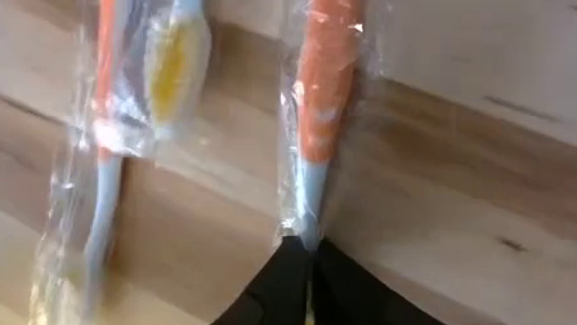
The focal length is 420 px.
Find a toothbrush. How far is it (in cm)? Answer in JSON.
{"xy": [334, 13], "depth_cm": 9.1}
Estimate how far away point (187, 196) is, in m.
0.121
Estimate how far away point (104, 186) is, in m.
0.126
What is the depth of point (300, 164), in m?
0.104
